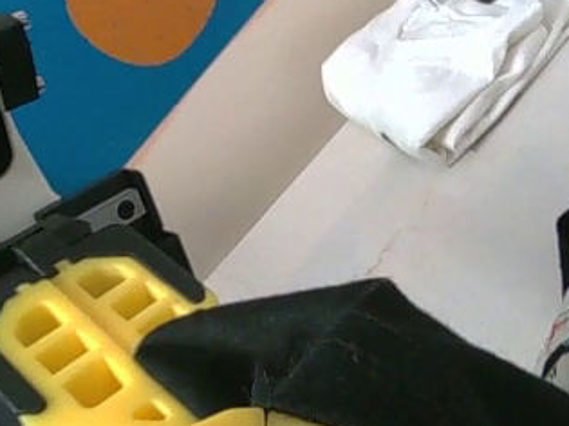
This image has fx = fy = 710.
front-most of the spot at pixel (69, 271), the spot at pixel (226, 103) ... The spot at pixel (69, 271).
front-most of the spot at pixel (477, 143), the spot at pixel (6, 342) ... The spot at pixel (6, 342).
front-most of the spot at pixel (492, 190), the spot at pixel (358, 163) ... The spot at pixel (492, 190).
depth reading for the spot at pixel (412, 74) ... 60.6 cm.
